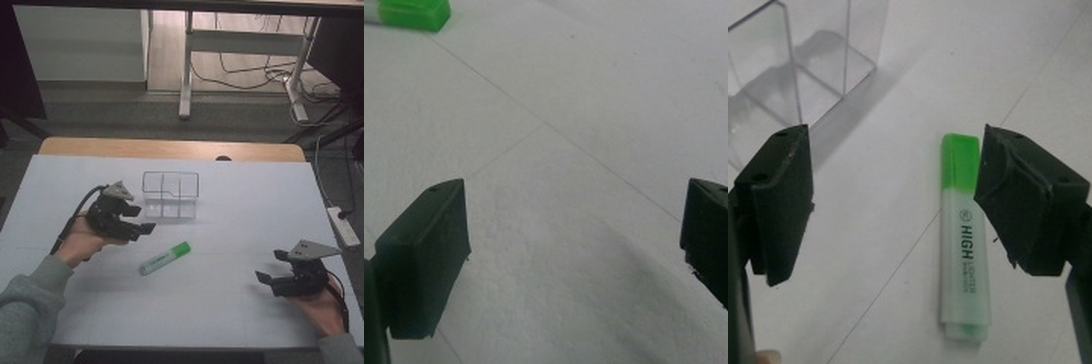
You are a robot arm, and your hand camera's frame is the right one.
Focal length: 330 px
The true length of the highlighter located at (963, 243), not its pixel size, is 4.7 inches.
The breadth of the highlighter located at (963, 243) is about 1.0 inches.
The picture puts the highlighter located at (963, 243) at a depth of 7.1 inches.
